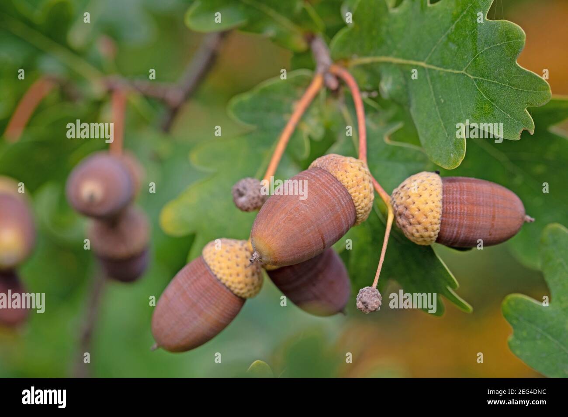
How long is the acorn at pixel <456, 210>? Report lengths in mm. Leave out the unit.
Answer:
32
I need the width of the blurred acorn at pixel <315, 283>. Report lengths in mm. Leave out the unit.
Answer:
15
Ignore everything else; how wide is the ridged acorn shell at pixel <303, 220>? Report lengths in mm. Leave out the unit.
Answer:
16
